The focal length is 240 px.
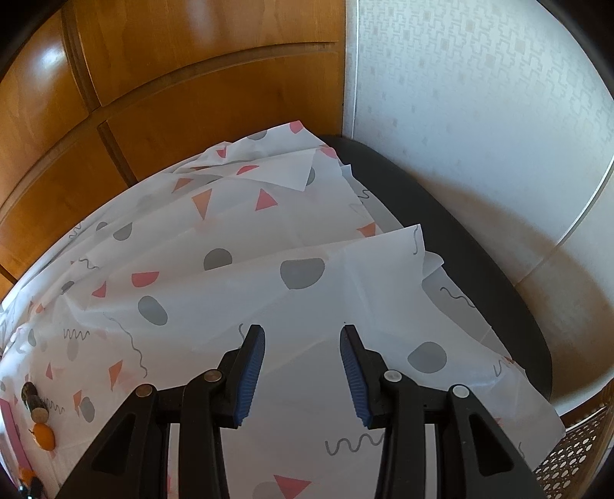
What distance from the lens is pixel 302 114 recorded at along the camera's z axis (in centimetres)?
34.6

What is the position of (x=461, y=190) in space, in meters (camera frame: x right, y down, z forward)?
(0.215, -0.104, 0.251)

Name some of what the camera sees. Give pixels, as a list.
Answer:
- white wall [480,115]

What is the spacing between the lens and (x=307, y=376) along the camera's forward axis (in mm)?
169

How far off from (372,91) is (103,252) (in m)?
0.46

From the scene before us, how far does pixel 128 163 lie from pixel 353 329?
1.214 ft

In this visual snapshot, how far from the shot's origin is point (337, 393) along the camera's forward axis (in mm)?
161

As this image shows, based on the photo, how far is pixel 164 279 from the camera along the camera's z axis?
0.22 metres

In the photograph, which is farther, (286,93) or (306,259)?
(286,93)

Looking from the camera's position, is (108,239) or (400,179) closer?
(108,239)

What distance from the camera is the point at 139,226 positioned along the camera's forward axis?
8.70 inches

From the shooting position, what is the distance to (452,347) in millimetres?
143

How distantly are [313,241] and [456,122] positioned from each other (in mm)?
240

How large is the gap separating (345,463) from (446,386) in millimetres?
98

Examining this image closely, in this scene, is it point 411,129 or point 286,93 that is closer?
point 411,129

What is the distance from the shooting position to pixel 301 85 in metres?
0.30

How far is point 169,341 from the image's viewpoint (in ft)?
0.60

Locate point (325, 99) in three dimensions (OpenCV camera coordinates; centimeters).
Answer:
(4.3, -29.8, 33.9)
